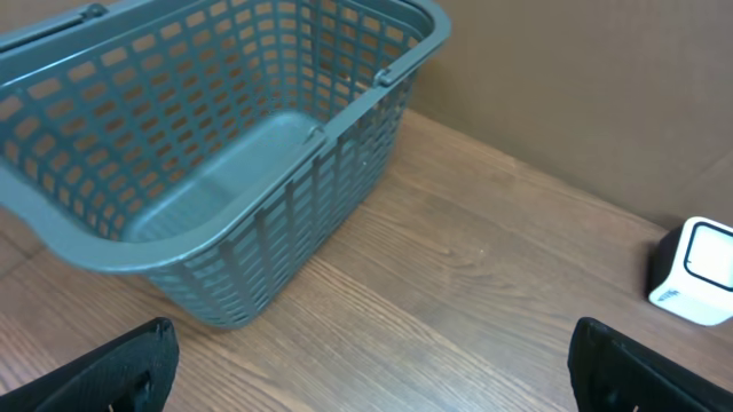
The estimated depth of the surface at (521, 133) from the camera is 678 mm.
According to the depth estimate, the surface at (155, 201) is 539 mm from the camera.
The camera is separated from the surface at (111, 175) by 450 mm.
